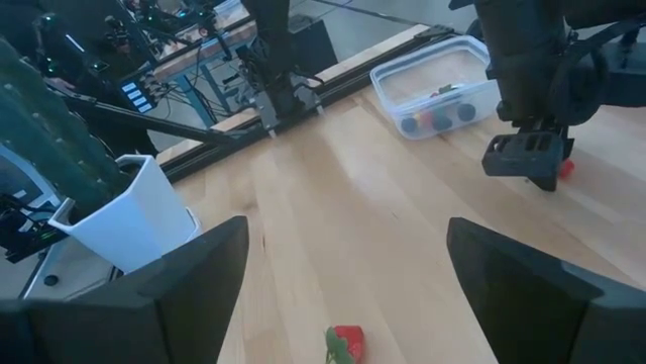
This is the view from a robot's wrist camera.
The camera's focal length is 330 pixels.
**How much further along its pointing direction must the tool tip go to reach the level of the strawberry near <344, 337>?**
about 11.4 cm

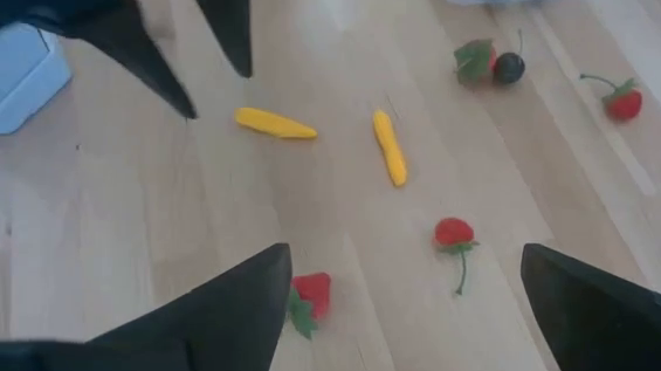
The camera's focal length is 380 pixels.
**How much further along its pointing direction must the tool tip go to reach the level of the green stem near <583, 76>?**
about 25.0 cm

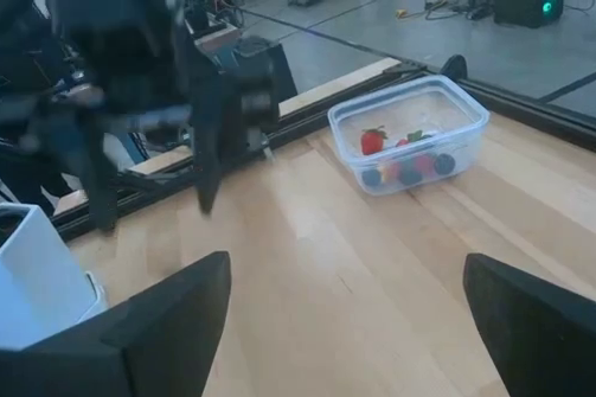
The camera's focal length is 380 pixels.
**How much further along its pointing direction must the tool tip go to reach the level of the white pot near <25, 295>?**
about 20.6 cm

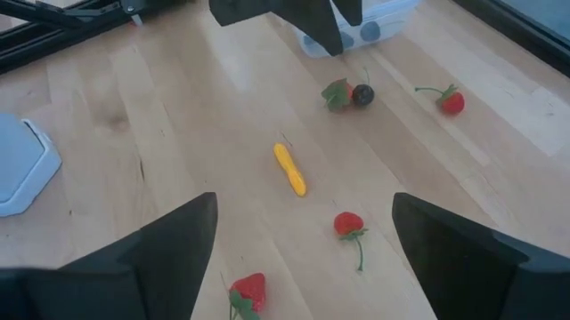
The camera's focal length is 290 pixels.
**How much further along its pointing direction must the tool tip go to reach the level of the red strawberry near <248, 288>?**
about 9.0 cm

